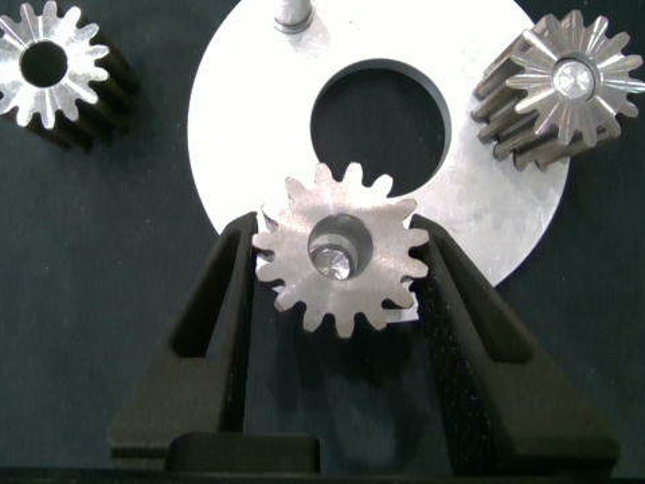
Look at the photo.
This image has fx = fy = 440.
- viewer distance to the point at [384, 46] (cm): 15.8
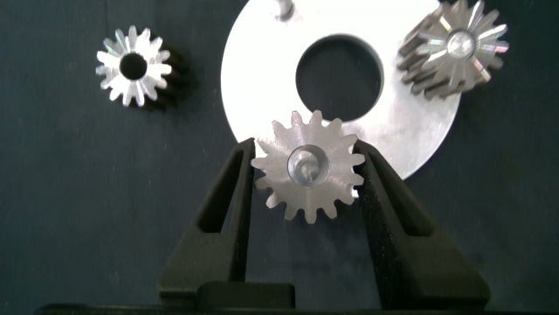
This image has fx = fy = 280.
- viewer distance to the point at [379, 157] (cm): 10.6
